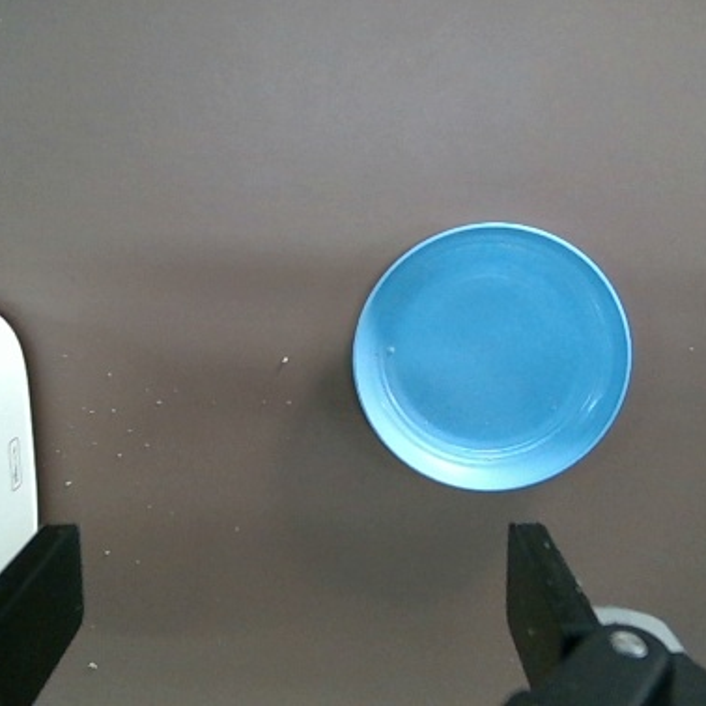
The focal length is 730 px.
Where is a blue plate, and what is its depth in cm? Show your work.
Location: (492, 346)
Endpoints: (353, 356), (630, 356)
Size in pixels = 630 - 353 = 277 px
Actual size ≈ 19.7 cm
Depth = focal length × actual size / size in pixels = 730 × 19.7 / 277 = 51.9 cm
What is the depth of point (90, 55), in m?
0.518
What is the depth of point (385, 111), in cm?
51.9
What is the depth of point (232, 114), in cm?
52.2
